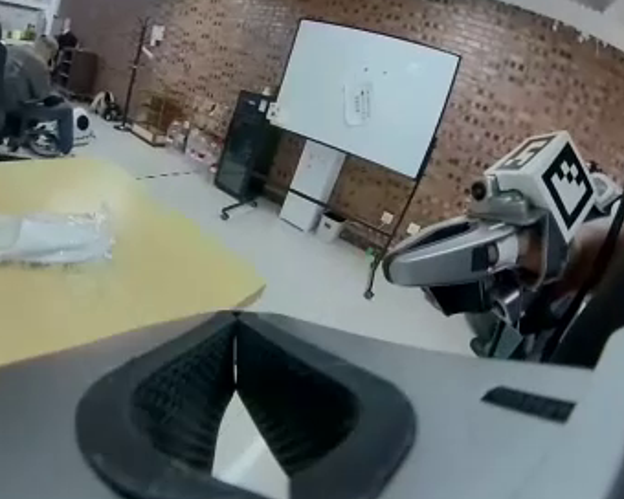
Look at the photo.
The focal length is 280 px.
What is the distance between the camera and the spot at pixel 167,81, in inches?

113.4 inches

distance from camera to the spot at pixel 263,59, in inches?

95.5 inches

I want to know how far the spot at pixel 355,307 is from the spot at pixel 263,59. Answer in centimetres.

250.5 centimetres

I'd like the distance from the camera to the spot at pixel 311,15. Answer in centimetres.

211.8 centimetres

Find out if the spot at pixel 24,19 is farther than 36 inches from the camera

yes

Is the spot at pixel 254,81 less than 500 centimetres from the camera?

yes

